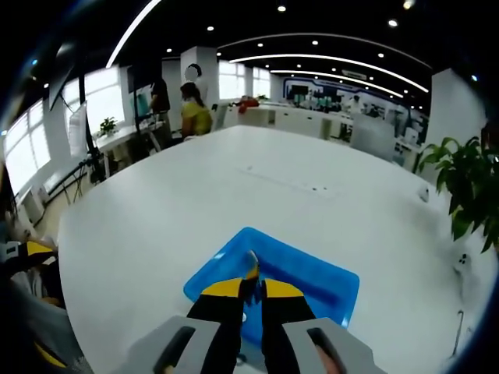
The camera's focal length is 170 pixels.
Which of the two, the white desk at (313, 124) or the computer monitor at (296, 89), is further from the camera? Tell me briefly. That's the computer monitor.
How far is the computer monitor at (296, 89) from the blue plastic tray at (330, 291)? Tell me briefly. Estimated: 5.684m.
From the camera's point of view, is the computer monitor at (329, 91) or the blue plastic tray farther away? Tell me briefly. The farther one is the computer monitor.
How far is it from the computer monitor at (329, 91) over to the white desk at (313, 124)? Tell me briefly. Close to 3.279m.
